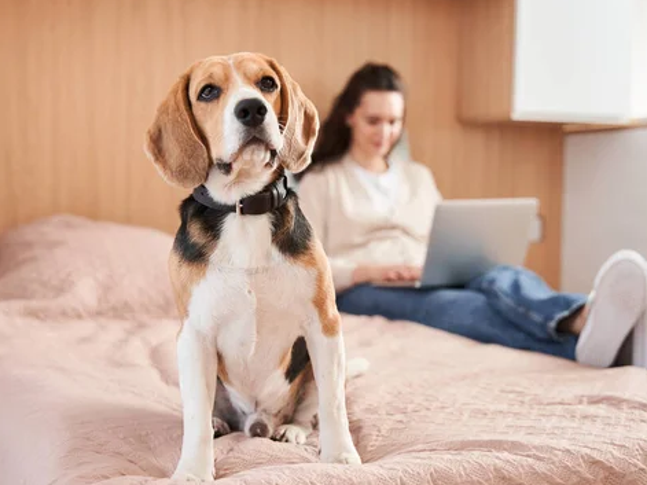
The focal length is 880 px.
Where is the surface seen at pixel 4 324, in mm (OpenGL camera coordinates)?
(-714, -185, -1957)

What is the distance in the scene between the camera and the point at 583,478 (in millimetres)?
1154

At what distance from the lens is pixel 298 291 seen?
44.8 inches

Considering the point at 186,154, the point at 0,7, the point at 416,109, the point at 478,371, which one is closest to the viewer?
the point at 186,154

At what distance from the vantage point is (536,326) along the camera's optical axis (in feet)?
6.63

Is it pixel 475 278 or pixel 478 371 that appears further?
pixel 475 278

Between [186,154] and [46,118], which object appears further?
[46,118]

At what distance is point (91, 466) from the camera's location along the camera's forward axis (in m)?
1.09

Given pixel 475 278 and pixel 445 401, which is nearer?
pixel 445 401

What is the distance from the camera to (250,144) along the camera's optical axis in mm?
1104

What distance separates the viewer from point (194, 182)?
3.77 feet

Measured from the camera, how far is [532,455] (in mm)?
1169

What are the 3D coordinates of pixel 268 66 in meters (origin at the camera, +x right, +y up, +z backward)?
(-0.07, 0.23, -1.16)

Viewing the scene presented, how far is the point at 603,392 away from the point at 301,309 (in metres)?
0.66

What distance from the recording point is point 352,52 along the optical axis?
3.14m

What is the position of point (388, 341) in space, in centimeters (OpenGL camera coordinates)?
(15, -23, -202)

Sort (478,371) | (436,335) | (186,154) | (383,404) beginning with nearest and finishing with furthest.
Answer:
1. (186,154)
2. (383,404)
3. (478,371)
4. (436,335)

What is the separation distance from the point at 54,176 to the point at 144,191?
11.4 inches

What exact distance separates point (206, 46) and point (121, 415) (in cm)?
184

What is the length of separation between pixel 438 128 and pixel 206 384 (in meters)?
2.34

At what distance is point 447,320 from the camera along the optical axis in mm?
2215

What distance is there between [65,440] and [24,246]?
4.19 ft

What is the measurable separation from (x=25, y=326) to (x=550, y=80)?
75.4 inches
